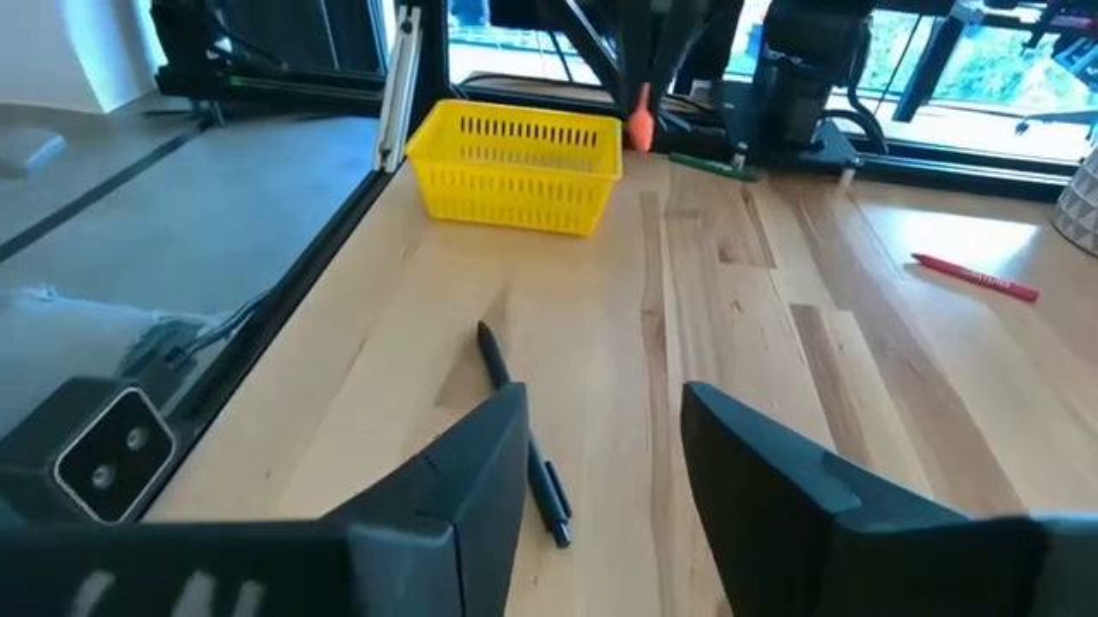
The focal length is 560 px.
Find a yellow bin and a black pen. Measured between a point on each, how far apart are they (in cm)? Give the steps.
Yellow bin: at (532, 170), depth ~ 38.5 cm
Black pen: at (542, 479), depth ~ 25.5 cm
Offset in the image plane ~ 17.4 cm
Depth offset = 38.5 - 25.5 = 13.0 cm
Straight-line distance = sqrt(offset in the image plane**2 + depth offset**2) = sqrt(17.4**2 + 13.0**2) = 21.7 cm
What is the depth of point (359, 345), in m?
0.318
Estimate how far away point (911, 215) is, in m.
0.500
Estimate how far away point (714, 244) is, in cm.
43.5
